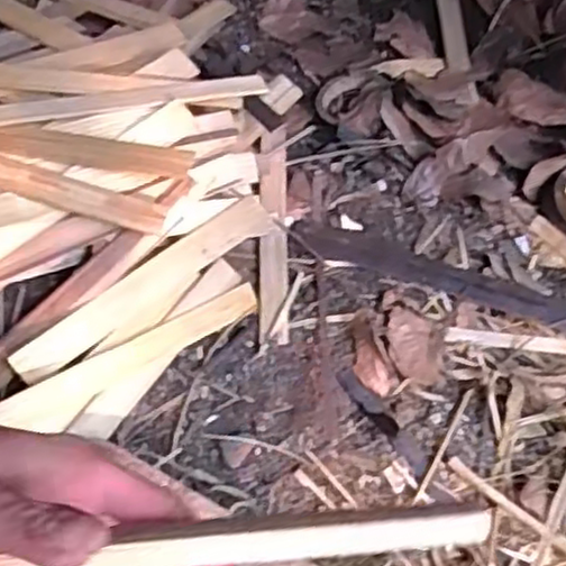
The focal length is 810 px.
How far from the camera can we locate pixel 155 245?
2.098ft

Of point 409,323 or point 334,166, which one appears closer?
point 409,323

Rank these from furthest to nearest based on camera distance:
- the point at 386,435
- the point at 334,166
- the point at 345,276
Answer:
the point at 334,166 → the point at 345,276 → the point at 386,435

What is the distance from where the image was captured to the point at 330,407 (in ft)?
2.049

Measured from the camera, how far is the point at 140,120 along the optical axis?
2.140 ft

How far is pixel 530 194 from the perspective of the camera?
748 mm

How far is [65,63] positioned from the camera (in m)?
0.698

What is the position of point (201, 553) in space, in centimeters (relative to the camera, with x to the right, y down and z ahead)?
(-3.0, 9.9, 29.7)

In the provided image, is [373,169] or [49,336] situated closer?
[49,336]

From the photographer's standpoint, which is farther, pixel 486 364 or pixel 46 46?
pixel 46 46

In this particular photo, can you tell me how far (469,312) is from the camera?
0.667 meters

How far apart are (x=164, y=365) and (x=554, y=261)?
13.87 inches

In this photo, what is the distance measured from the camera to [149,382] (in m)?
0.635

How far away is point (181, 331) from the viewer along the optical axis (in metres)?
0.643

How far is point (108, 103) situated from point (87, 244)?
0.115 meters

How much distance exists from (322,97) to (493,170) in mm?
180

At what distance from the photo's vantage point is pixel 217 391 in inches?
24.97

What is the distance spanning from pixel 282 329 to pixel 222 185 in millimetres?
127

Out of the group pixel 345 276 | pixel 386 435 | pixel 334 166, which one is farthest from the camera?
pixel 334 166

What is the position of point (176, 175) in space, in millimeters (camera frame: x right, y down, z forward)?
(-82, -83, 635)

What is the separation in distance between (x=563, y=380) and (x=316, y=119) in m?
0.340

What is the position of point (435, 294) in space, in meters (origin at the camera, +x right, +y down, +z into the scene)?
(0.128, 0.010, 0.675)

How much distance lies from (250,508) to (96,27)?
47.0 centimetres
